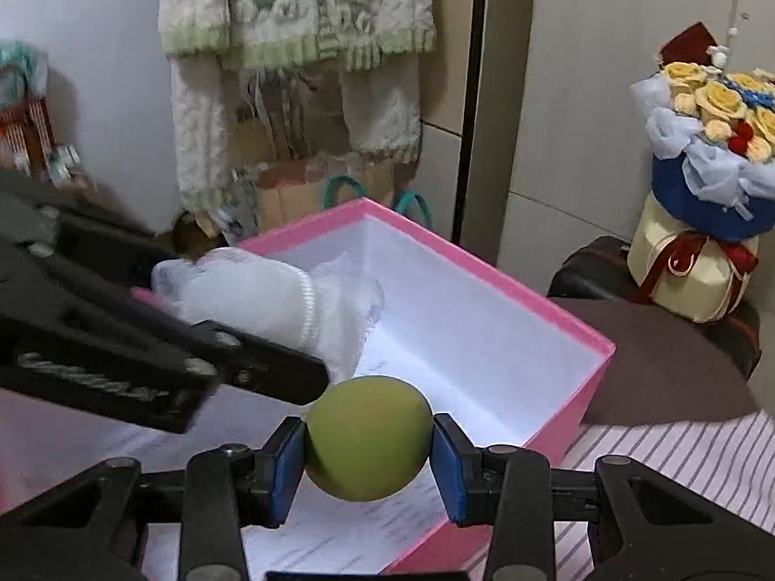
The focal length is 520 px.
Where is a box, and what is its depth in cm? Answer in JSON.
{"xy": [491, 352], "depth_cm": 32.4}
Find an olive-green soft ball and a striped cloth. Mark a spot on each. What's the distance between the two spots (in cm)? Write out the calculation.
Olive-green soft ball: at (371, 424), depth ≈ 12.7 cm
Striped cloth: at (742, 462), depth ≈ 31.6 cm
Gap across the image ≈ 30.8 cm
Depth gap = 31.6 - 12.7 = 18.9 cm
Distance = √(gap across the image² + depth gap²) = √(30.8² + 18.9²) = 36.1 cm
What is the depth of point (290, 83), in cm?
136.5
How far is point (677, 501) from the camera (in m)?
0.071
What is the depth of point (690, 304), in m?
0.622
